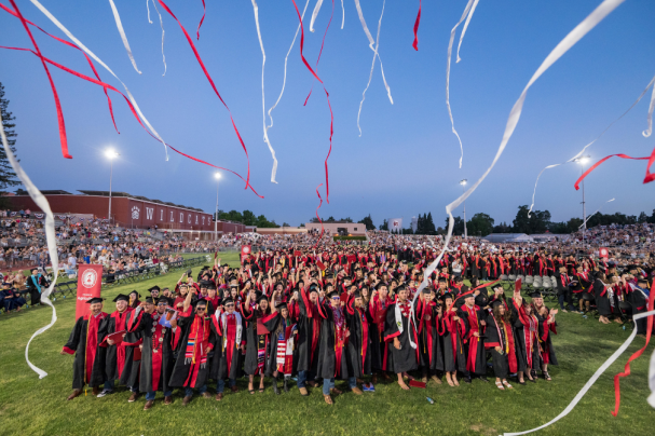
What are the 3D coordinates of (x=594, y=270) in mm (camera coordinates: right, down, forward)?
(10764, 2133, 12597)

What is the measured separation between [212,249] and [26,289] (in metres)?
23.3

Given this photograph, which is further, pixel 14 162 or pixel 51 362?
pixel 51 362

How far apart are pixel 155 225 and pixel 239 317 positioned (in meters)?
47.8

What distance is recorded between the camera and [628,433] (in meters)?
4.35

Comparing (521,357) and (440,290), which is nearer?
(521,357)

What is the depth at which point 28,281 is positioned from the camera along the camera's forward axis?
1264 cm

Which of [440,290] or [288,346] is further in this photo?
[440,290]

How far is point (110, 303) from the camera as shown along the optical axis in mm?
12087

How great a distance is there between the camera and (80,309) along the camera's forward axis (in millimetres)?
7027

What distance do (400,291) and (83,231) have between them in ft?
105

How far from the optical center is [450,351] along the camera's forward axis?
5870 millimetres

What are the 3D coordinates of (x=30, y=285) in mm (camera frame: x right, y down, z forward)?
(-12008, 2747, 12415)

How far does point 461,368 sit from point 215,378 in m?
4.54

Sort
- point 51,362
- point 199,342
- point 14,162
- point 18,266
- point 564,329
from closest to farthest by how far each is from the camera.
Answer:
point 14,162 < point 199,342 < point 51,362 < point 564,329 < point 18,266

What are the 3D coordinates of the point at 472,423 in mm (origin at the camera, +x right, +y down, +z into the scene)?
(2177, 3102, 4656)

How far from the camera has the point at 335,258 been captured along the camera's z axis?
17326 millimetres

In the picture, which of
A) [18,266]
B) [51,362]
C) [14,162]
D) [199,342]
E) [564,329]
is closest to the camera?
[14,162]

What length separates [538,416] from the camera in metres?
4.78

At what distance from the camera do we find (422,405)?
5.16m

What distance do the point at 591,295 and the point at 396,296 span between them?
873cm

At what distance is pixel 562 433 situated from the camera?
4.43m

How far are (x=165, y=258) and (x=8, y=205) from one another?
1072 inches
